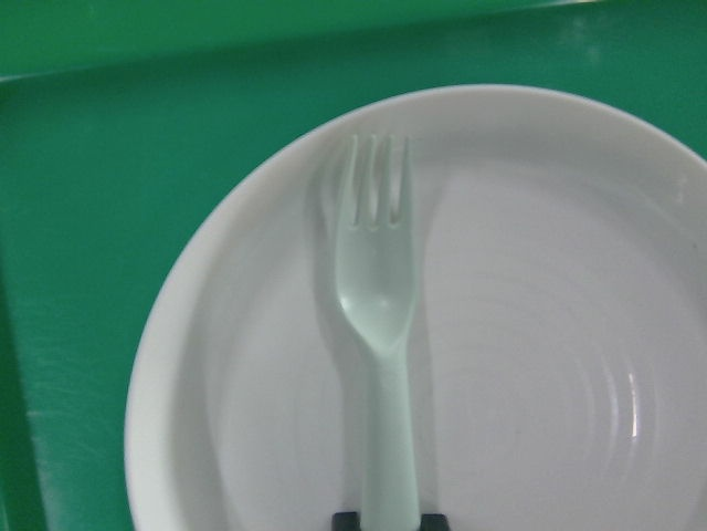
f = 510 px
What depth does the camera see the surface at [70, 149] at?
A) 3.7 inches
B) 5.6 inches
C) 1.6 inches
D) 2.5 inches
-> B)
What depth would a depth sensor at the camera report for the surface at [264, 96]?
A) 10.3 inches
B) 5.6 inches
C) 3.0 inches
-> B)
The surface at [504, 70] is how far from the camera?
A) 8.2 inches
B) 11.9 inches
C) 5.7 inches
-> C)
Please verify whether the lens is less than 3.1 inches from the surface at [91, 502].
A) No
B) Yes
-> A)
